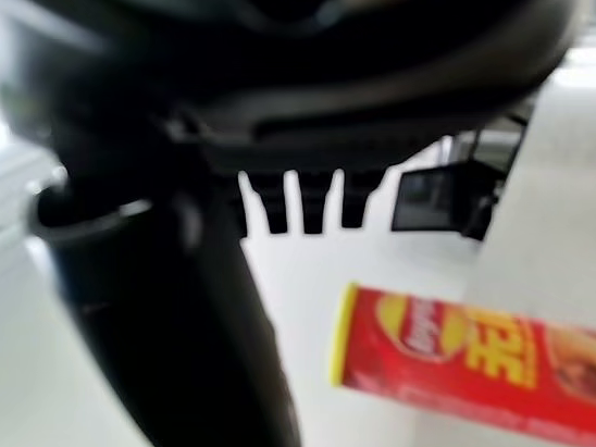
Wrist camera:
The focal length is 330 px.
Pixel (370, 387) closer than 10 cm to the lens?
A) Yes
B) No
B
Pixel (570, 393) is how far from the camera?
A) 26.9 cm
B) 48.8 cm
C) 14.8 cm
C
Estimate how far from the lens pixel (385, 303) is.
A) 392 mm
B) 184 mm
B
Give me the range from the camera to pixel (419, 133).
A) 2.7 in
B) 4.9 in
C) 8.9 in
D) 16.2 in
A
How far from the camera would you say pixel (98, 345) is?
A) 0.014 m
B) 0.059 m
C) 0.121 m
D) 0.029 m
B
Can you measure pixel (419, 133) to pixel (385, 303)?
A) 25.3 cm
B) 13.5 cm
B
